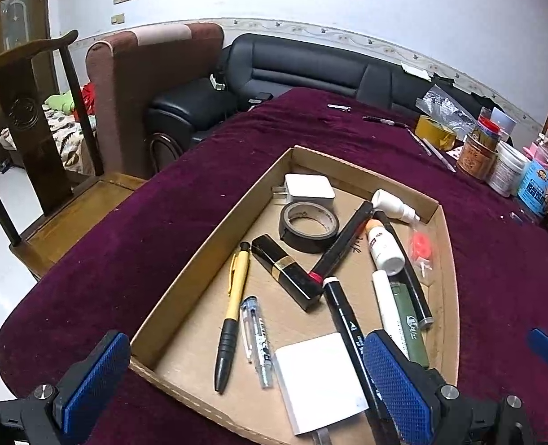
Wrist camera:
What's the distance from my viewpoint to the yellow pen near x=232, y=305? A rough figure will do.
around 19 centimeters

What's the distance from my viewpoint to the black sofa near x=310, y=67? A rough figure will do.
around 134 centimeters

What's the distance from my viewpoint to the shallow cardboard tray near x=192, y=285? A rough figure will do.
around 19 centimeters

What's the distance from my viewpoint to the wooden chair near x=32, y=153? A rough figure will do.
around 50 centimeters

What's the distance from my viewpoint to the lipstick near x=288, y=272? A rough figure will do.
around 21 centimeters

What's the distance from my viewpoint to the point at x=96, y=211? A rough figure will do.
around 63 centimeters

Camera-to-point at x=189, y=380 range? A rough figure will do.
around 15 centimeters

